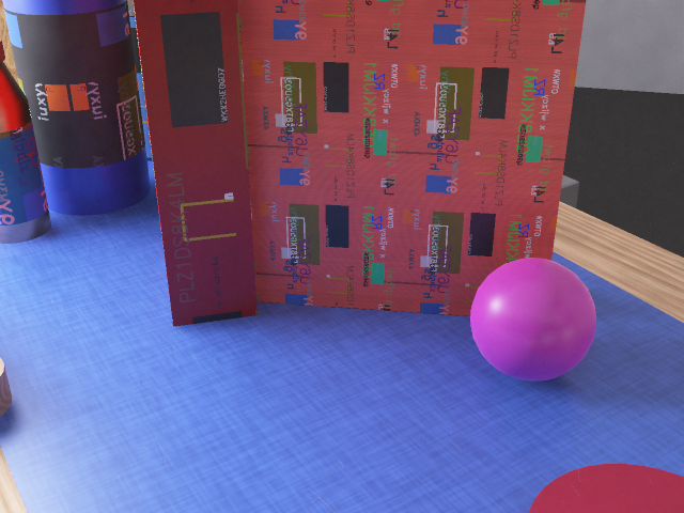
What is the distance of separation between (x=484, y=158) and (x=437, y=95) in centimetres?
4.6

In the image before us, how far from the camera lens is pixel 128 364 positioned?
48.2cm

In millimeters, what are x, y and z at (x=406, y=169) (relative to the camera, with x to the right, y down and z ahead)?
(37, -50, 482)

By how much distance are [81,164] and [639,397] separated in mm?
429

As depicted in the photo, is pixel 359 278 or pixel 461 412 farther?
pixel 359 278

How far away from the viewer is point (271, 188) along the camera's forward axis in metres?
0.500

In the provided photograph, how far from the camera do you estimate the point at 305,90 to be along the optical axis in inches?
18.42

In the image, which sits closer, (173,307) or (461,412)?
(461,412)

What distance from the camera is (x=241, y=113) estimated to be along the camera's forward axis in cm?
46.2

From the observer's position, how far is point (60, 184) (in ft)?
2.117

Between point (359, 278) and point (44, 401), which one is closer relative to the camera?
point (44, 401)

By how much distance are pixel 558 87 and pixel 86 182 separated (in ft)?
1.215

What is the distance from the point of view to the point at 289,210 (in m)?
0.505

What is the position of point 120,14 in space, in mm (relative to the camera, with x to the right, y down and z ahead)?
(-163, -177, 611)

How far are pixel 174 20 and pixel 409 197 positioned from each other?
6.48 inches

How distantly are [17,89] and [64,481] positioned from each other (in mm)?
305

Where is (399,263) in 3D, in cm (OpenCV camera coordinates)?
(3.5, 0.4, 51.3)

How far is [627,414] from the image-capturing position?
441 mm

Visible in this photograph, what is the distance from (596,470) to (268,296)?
232 millimetres

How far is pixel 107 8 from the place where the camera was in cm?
59.8

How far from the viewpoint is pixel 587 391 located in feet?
1.502
